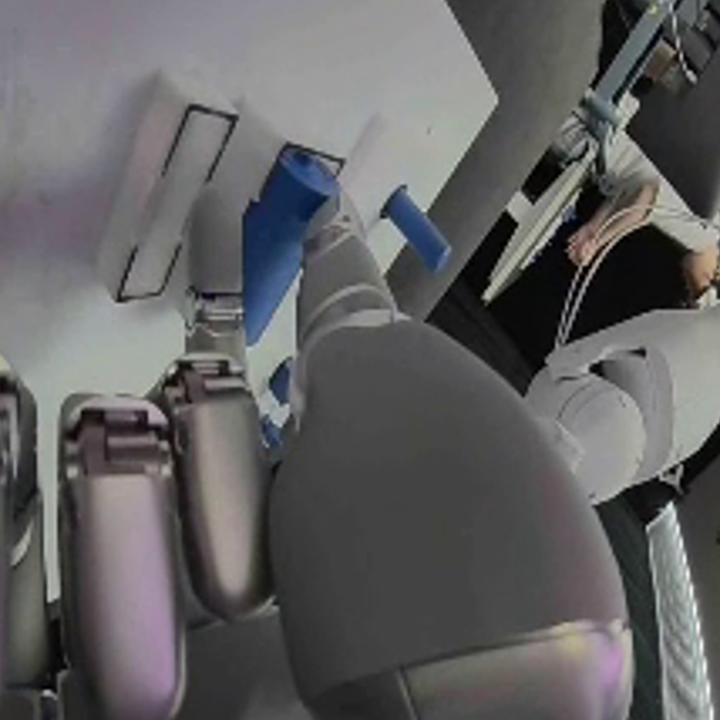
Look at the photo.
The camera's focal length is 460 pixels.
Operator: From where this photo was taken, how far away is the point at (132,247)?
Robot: ~11.4 cm
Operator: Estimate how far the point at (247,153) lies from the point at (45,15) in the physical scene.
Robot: ~6.4 cm
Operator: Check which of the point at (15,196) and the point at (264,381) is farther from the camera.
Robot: the point at (264,381)
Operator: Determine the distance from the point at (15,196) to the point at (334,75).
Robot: ~11.0 cm
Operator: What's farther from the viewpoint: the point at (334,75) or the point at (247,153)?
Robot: the point at (334,75)
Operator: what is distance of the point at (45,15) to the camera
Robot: ~6.4 cm
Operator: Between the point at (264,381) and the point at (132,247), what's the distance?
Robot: ~18.0 cm
